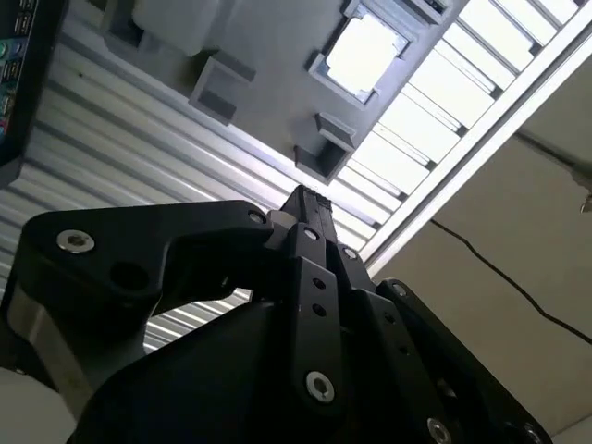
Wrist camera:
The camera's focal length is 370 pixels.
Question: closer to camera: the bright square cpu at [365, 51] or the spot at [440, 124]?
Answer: The bright square cpu at [365, 51].

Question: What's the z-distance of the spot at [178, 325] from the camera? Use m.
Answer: 0.446 meters.

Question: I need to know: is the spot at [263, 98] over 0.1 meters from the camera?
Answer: Yes.

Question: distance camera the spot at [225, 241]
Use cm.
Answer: 9.9 centimeters.

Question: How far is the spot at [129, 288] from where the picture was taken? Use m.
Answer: 0.073 meters.

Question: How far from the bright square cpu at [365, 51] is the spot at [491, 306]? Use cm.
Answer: 149.0 centimeters.

